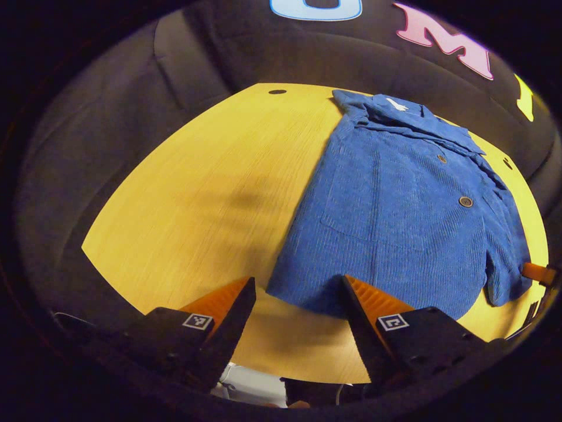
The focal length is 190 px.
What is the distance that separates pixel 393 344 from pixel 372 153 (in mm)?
260

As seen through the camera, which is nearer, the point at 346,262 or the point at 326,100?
the point at 346,262

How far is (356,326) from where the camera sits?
0.09 metres

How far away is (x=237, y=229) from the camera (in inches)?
7.28

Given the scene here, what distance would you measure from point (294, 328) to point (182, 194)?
0.711 feet

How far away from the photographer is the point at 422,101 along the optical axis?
38.8 centimetres

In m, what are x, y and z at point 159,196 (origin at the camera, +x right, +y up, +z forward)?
(-0.175, 0.024, 0.228)

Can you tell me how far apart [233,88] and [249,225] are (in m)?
0.75

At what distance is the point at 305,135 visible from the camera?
27.8 centimetres

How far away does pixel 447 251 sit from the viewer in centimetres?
13.5

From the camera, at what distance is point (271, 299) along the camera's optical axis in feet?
0.46

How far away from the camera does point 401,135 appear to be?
10.47 inches

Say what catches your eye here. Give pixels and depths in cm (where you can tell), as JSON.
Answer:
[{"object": "wooden counter", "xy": [198, 193], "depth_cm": 22.1}, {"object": "blue shirt", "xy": [397, 204], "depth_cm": 18.0}, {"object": "round button", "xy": [465, 201]}]

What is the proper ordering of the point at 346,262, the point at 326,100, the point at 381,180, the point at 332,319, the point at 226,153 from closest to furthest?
1. the point at 332,319
2. the point at 346,262
3. the point at 381,180
4. the point at 226,153
5. the point at 326,100

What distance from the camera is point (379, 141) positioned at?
0.822ft

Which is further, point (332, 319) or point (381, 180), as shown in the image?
point (381, 180)

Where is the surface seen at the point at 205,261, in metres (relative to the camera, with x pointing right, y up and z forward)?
(-0.074, -0.054, 0.166)

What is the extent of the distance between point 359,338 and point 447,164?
13.01 inches
